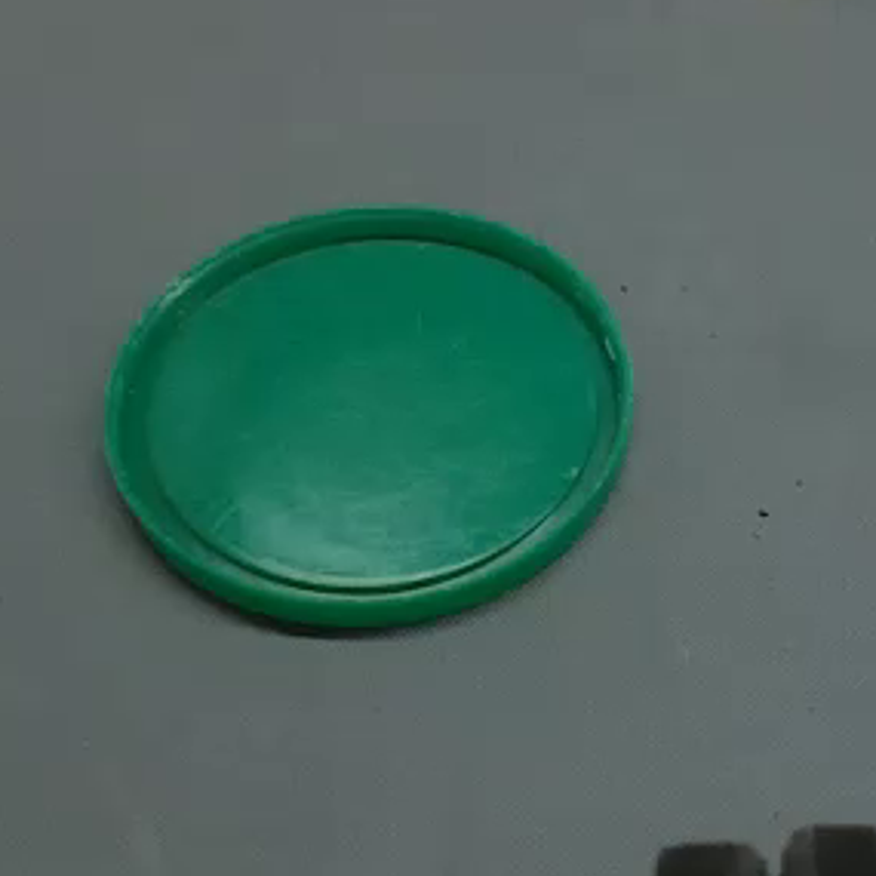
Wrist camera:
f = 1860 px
Operator: gripper aperture needed for the green lid? I need it in inches.
Robot: 3.4 inches
